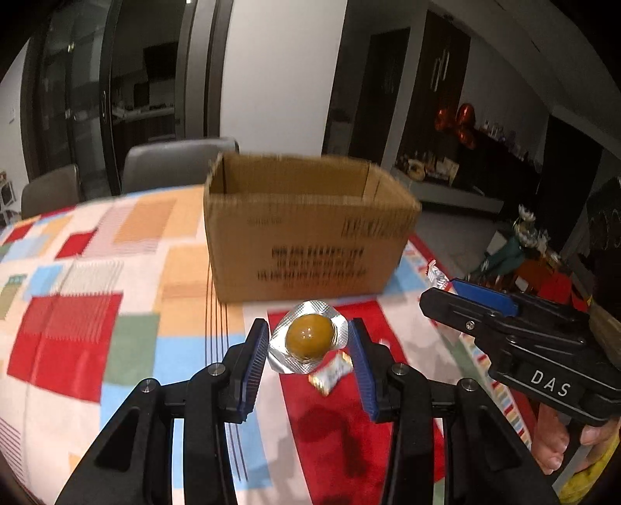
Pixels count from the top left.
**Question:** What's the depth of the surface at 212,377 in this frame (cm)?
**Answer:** 7.3 cm

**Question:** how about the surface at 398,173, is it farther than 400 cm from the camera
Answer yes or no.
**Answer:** no

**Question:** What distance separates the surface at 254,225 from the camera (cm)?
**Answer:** 21.8 cm

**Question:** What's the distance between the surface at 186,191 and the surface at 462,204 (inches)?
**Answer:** 112.5 in

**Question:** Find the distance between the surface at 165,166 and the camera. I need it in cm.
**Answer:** 54.7 cm

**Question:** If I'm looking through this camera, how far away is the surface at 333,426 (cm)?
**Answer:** 19.7 cm

